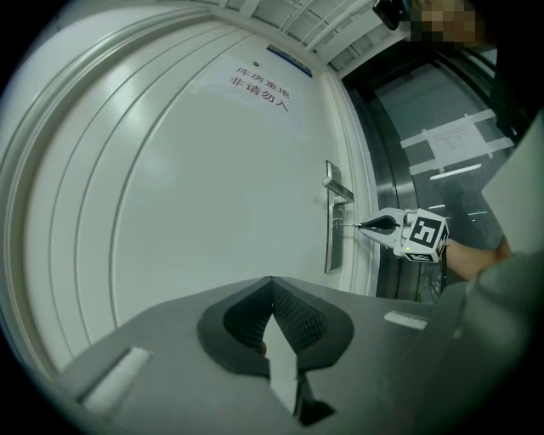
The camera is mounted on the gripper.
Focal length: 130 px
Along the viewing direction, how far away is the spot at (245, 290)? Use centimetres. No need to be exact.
Approximately 8 cm.
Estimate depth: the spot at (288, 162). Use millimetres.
Approximately 283 mm.
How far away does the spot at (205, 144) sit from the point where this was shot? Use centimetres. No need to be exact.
Approximately 19 cm.
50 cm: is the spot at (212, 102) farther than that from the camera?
No.
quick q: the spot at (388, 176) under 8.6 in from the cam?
No.
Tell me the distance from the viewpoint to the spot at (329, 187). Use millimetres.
Approximately 261 mm.
